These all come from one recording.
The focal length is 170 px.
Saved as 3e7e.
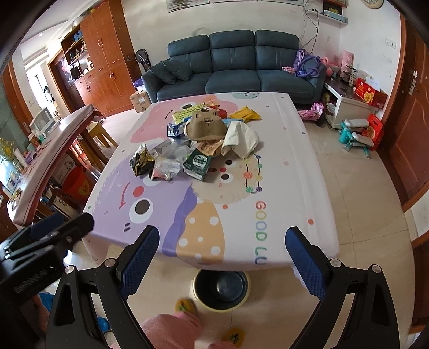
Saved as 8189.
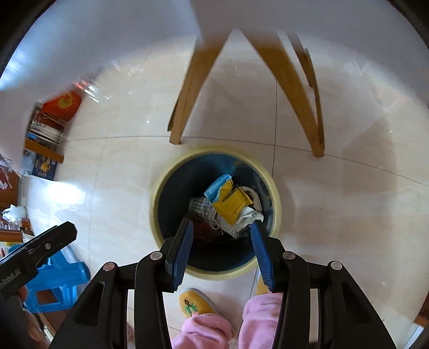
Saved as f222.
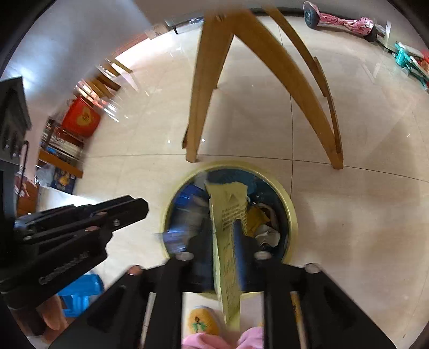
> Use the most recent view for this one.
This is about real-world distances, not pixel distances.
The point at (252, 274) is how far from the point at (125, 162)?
Approx. 0.85 m
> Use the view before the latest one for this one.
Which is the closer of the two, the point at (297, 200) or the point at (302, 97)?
The point at (302, 97)
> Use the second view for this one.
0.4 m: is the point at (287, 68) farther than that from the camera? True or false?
False
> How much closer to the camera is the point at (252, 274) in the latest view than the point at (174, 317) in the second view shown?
0.39 m
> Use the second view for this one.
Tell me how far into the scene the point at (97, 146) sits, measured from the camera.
Approx. 0.67 m
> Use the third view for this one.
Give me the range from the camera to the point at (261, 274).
Approx. 0.06 m
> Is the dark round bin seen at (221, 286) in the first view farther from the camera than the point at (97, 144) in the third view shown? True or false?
False
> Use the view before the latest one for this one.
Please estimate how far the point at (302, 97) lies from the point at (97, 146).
Approx. 0.90 m
